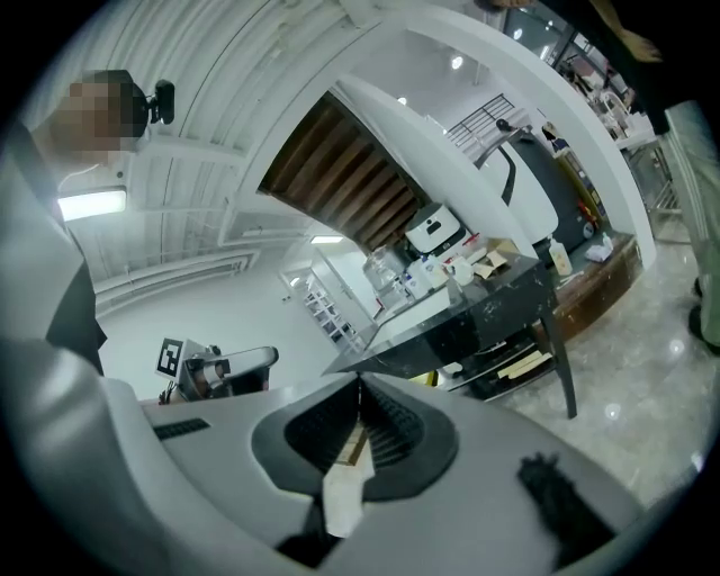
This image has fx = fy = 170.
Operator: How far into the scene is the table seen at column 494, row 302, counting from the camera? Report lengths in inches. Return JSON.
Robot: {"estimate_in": 15.4}
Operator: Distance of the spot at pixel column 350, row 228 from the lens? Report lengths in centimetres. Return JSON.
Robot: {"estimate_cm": 269.7}
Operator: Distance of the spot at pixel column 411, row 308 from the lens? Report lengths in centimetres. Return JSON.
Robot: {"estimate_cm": 89.3}
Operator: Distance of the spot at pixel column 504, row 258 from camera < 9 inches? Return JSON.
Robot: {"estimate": false}
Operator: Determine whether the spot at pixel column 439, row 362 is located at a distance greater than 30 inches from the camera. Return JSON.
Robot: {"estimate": false}
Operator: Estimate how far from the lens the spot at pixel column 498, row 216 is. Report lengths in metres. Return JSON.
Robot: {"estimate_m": 0.846}
